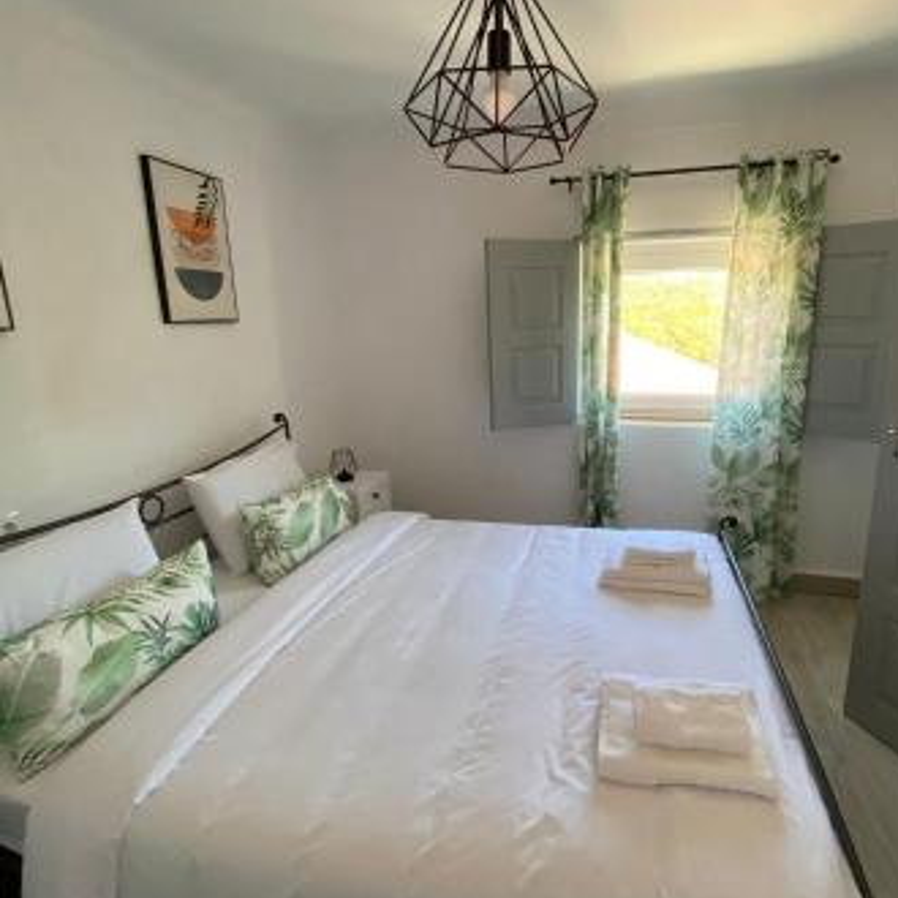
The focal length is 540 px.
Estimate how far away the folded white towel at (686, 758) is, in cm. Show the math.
Edges: (596, 739), (770, 757)
Actual size ~ 36.6 cm
Size in pixels = sqrt((770 - 596)**2 + (757 - 739)**2) = 175 px
Distance = focal length * actual size / size in pixels = 540 * 36.6 / 175 = 112.9 cm
